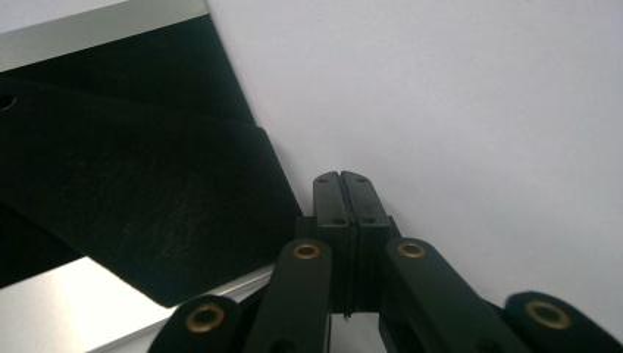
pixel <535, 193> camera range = 117 mm.
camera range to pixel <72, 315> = 101 mm.
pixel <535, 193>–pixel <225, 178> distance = 116 mm.
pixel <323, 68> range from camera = 147 mm.
